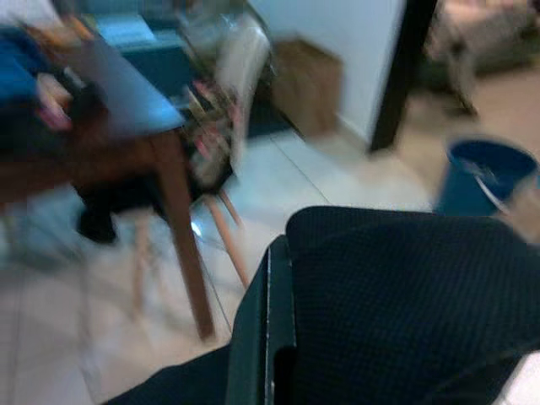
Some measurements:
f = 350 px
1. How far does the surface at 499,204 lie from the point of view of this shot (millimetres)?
1192 mm
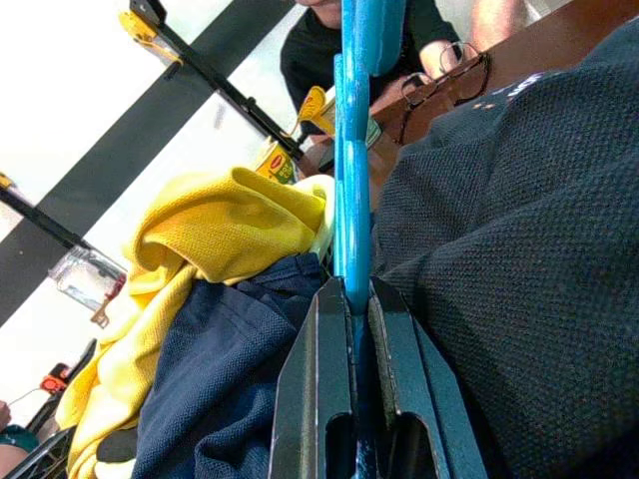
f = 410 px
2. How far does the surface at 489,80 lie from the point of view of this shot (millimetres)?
439 mm
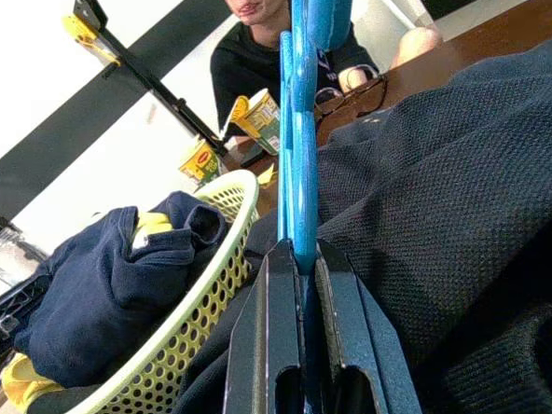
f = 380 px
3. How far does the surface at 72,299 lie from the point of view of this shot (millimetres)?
294 mm
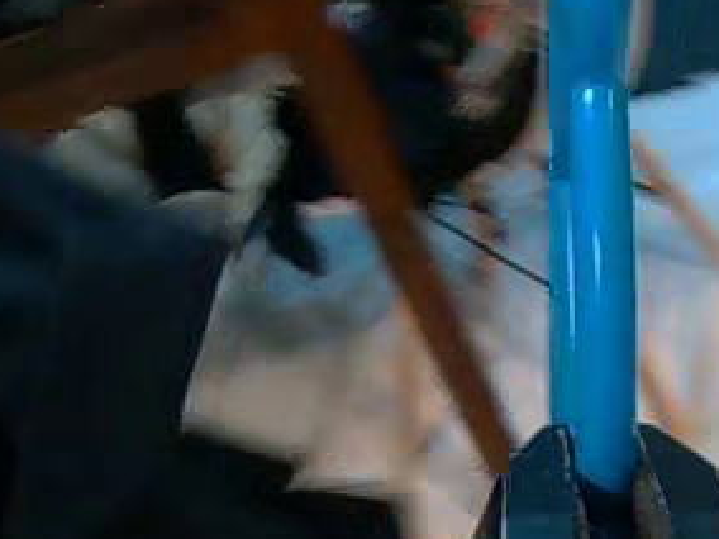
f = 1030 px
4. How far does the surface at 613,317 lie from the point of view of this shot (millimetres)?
91 mm
